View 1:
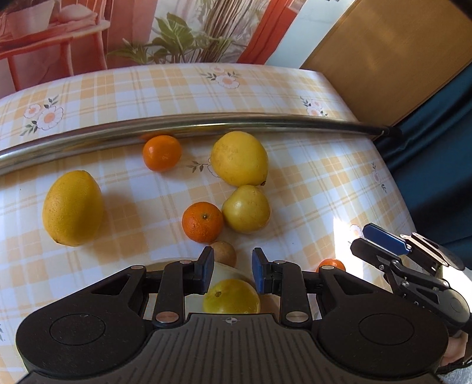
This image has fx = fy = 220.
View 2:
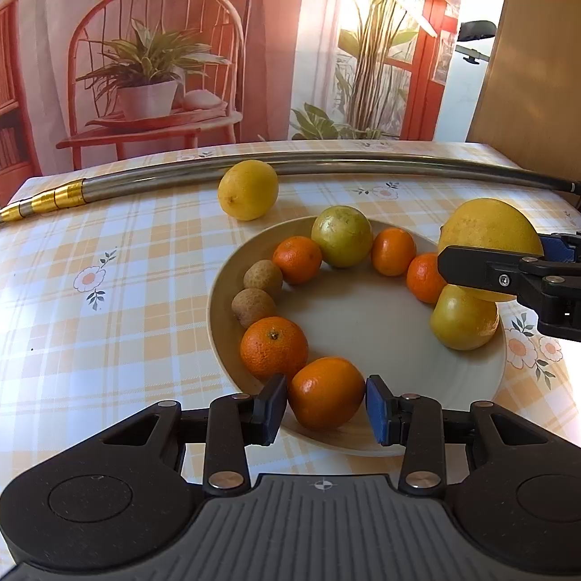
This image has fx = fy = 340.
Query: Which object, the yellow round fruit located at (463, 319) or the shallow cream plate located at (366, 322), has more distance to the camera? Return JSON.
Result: {"answer": "shallow cream plate"}
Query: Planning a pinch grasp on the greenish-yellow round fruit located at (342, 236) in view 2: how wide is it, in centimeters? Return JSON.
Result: {"answer_cm": 4.3}
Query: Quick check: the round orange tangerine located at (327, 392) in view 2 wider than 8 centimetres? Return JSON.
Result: {"answer": false}
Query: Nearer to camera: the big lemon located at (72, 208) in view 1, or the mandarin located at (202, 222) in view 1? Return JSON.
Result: {"answer": "big lemon"}
